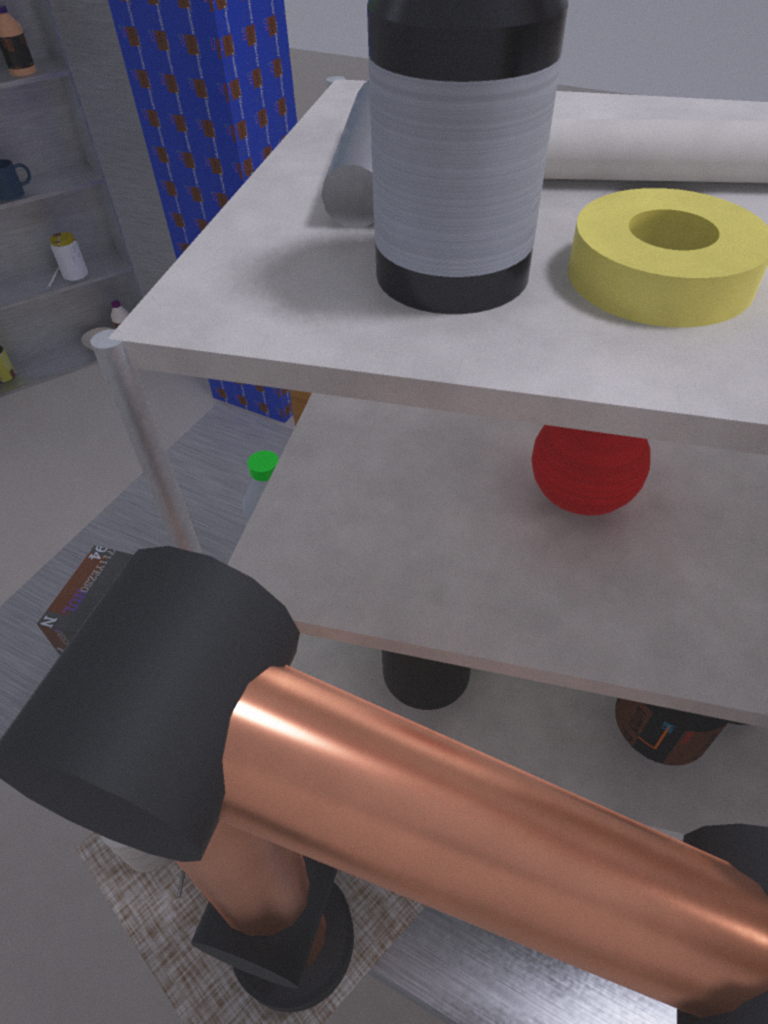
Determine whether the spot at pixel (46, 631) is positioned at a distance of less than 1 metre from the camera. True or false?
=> True
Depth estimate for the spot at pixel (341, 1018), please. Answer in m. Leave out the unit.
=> 1.161
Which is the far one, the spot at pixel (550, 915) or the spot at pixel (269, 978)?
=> spot at pixel (269, 978)
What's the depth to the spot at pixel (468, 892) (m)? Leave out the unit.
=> 0.231
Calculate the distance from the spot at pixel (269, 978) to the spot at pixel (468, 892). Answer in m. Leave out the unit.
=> 0.293
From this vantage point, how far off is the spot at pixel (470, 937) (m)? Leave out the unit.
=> 0.565
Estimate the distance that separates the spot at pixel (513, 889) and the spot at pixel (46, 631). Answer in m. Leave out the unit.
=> 0.500
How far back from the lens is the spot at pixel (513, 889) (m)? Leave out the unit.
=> 0.232
